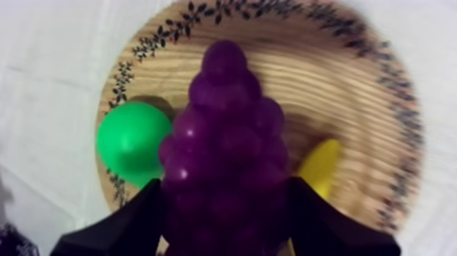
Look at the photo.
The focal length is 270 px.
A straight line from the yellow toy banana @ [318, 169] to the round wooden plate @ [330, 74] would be 7.4 centimeters long.
